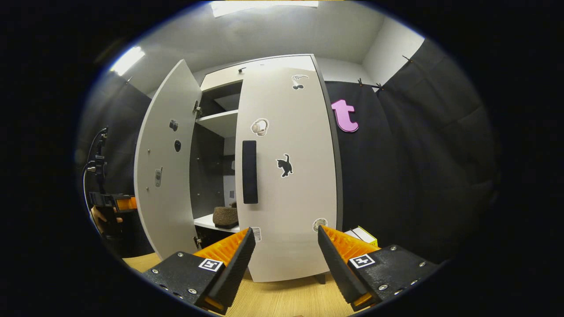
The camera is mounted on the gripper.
**how far is the spot at (x=354, y=119) from the spot at pixel (x=363, y=235) in real life
I need it in metres.**
0.844

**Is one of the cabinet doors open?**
Yes, the left one.

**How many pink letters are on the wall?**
There is one pink letter.

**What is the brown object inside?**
The white cabinet.

**Measure the spot at pixel (x=225, y=216) to the spot at pixel (x=249, y=171), straight line. I need it in metres.**
0.193

**Guess how far the spot at pixel (x=225, y=216) is from the lens. I need it in metres.**
0.382

**Give me the depth of the white shoe cabinet at pixel (x=260, y=70). I need it in metres.**
0.464

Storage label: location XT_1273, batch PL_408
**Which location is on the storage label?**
The location on the label is XT_1273.

